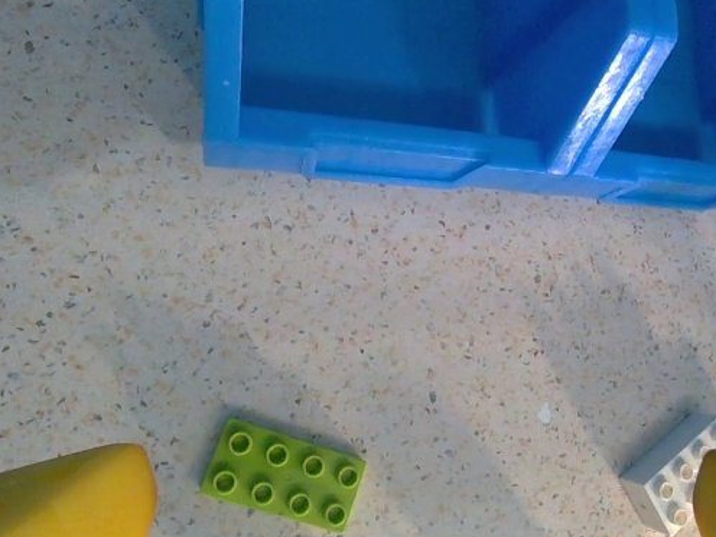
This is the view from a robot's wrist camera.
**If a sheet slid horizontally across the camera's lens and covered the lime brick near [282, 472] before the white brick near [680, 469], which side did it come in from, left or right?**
Left.

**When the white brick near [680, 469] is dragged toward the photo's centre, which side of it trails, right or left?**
Right.

